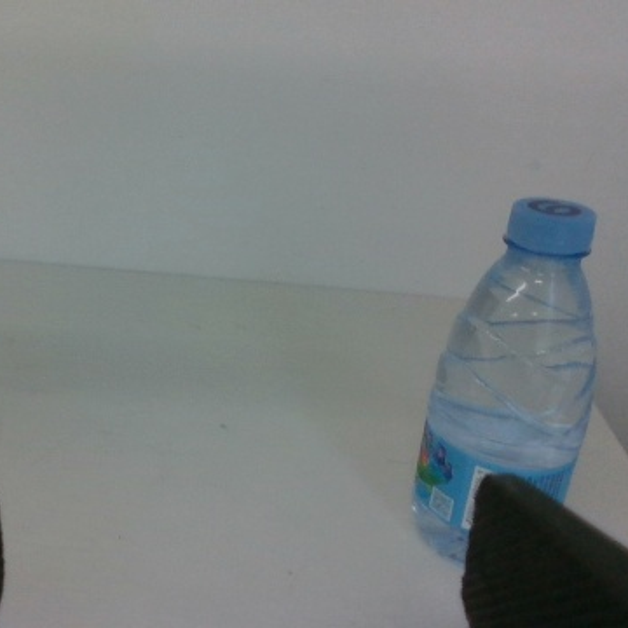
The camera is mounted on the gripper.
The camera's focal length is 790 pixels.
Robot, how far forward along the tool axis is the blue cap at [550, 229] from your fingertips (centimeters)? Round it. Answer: Roughly 19 centimeters.
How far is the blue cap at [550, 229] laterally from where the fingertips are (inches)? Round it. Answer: 5 inches right or so.
